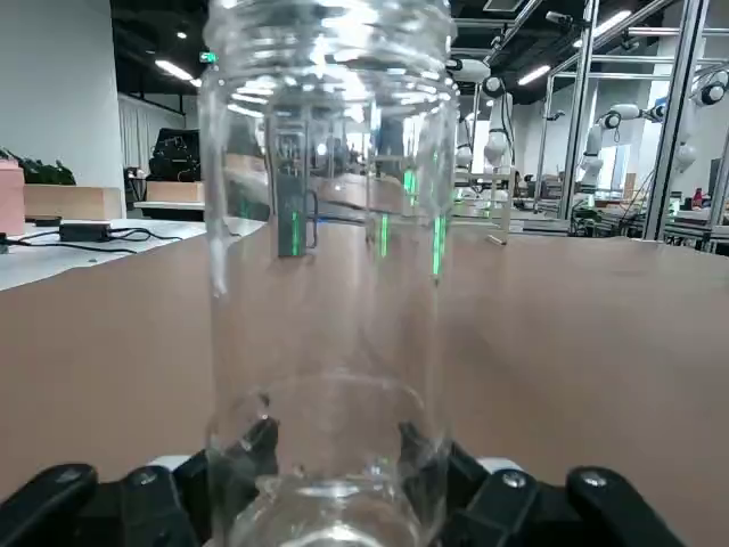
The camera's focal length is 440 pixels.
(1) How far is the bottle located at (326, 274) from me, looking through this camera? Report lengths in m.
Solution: It's roughly 0.087 m from the lens.
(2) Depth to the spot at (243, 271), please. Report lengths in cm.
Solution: 8.7 cm from the camera.
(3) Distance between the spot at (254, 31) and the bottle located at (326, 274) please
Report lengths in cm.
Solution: 4.5 cm
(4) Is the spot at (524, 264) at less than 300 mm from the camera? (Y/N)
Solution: N.
